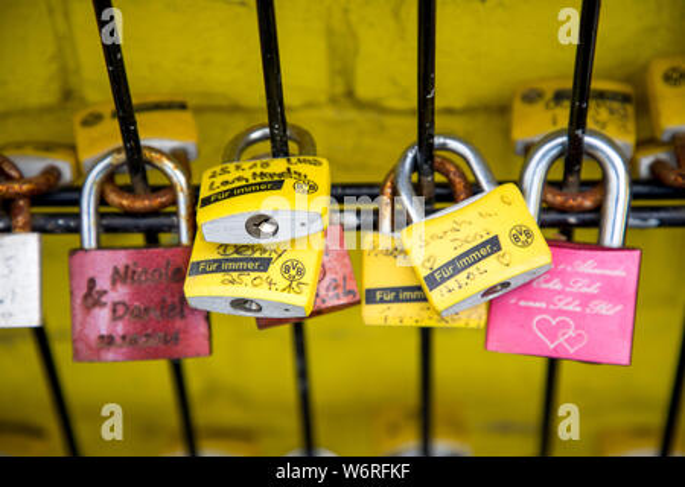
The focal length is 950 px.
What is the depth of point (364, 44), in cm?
33.2
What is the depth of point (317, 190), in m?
0.25
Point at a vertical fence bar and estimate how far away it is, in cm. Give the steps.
Location: (55, 390)
Endpoints: (37, 326), (75, 455)
Apparent size = sqrt((75 - 37)^2 + (455 - 326)^2) = 134 px
True size: about 4.4 cm
Distance from the camera = focal length * true size / apparent size = 950 * 4.4 / 134 = 31.2 cm
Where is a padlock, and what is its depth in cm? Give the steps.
Location: (577, 274)
Endpoints: (562, 356), (598, 134)
Apparent size = sqrt((598 - 562)^2 + (356 - 134)^2) = 225 px
True size: about 6.4 cm
Distance from the camera = focal length * true size / apparent size = 950 * 6.4 / 225 = 27.0 cm
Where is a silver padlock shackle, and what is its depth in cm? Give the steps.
Location: (611, 180)
Endpoints: (532, 148), (627, 206)
Apparent size = sqrt((627 - 532)^2 + (206 - 148)^2) = 111 px
True size: about 3.2 cm
Distance from the camera = focal length * true size / apparent size = 950 * 3.2 / 111 = 27.4 cm
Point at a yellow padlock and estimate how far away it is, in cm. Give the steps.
Location: (471, 238)
Endpoints: (413, 146), (504, 291)
Apparent size = sqrt((504 - 413)^2 + (291 - 146)^2) = 171 px
True size: about 4.6 cm
Distance from the camera = focal length * true size / apparent size = 950 * 4.6 / 171 = 25.6 cm
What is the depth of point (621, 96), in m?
0.31
